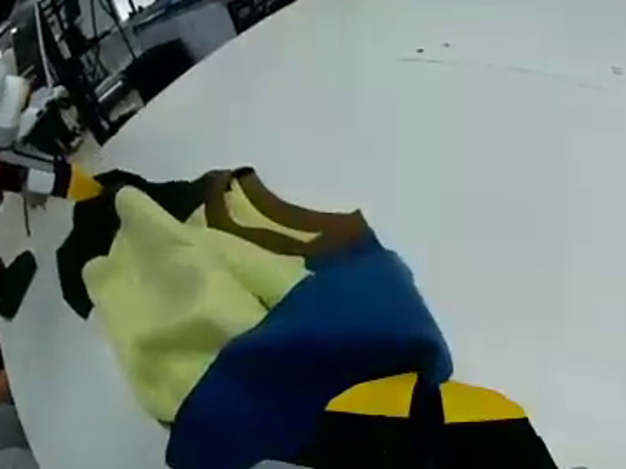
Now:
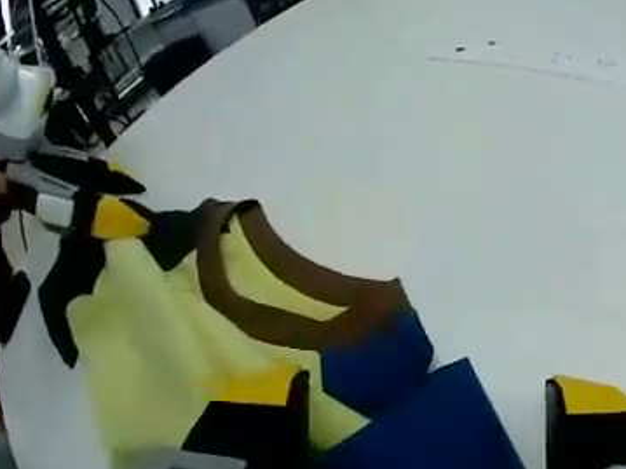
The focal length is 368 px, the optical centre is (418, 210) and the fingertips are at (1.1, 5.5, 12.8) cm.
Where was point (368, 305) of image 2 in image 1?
[339, 230]
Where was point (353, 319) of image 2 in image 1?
[328, 239]
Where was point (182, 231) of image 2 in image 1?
[189, 197]
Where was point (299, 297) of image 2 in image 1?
[288, 230]
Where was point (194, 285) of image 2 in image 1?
[203, 226]
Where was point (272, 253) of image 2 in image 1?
[266, 202]
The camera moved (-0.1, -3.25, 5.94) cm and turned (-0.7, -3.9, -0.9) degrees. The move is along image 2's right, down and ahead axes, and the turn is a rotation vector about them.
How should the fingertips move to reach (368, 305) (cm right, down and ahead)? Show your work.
In image 1: (339, 230)
Lens distortion: small
Corrected for the turn = (339, 230) rotated by (0.7, 3.9, 0.9) degrees = (365, 224)
Parallax in y = 224 - 305 = -81 px
Pixels from centre = 224 - 210 = 14 px
Depth = (focal length * move down - pixels from centre * move ahead) / parallax = (368 * (-3.25) - 14 * 5.94) / (-81) = (-1196 - 83.16) / (-81) = -1279.16 / (-81) = 15.8 cm
Right of the camera = (x - centre x) * depth / focal length = (368 - 418) * 15.8 / 368 = -2.1 cm
Down from the camera = (y - centre y) * depth / focal length = (305 - 210) * 15.8 / 368 = 4.1 cm
Offset = (right, down, depth) - fingertips = (-2.1, 4.1, 15.8) - (1.1, 5.5, 12.8) = (-3.2, -1.4, 3.0) cm
If I closed now, would that point be between the fingertips? no
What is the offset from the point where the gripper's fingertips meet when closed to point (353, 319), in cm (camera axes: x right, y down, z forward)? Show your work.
In image 1: (328, 239)
Lens distortion: small
Corrected for the turn = (328, 239) rotated by (0.7, 3.9, 0.9) degrees = (354, 233)
Parallax in y = 233 - 319 = -86 px
Pixels from centre = 233 - 210 = 23 px
Depth = (focal length * move down - pixels from centre * move ahead) / parallax = (368 * (-3.25) - 23 * 5.94) / (-86) = (-1196 - 136.62) / (-86) = -1332.62 / (-86) = 15.5 cm
Right of the camera ≈ -2.9 cm
Down from the camera ≈ 4.9 cm
Offset = (right, down, depth) - fingertips = (-2.9, 4.9, 15.5) - (1.1, 5.5, 12.8) = (-4.0, -0.6, 2.7) cm
If I closed now, would that point be between the fingertips? no
